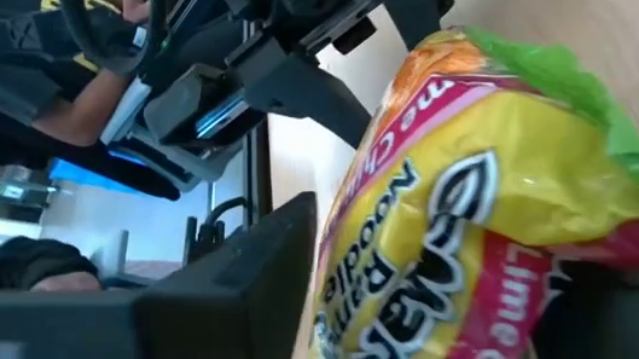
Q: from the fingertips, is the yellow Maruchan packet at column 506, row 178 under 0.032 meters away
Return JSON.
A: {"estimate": false}
